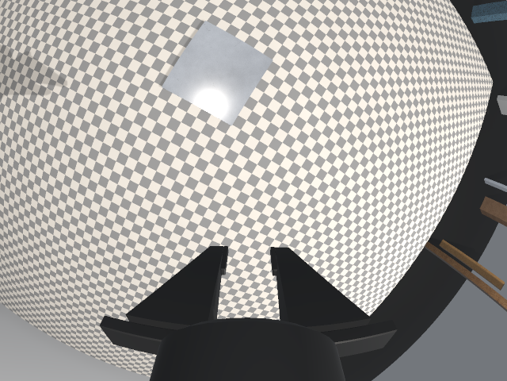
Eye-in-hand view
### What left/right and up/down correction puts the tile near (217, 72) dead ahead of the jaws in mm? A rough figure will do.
left: 40; up: 109

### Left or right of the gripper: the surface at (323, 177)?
right

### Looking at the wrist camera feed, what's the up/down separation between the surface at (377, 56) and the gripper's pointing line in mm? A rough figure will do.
up: 157

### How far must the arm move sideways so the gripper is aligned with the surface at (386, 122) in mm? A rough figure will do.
right: 216

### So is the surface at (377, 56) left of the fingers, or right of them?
right

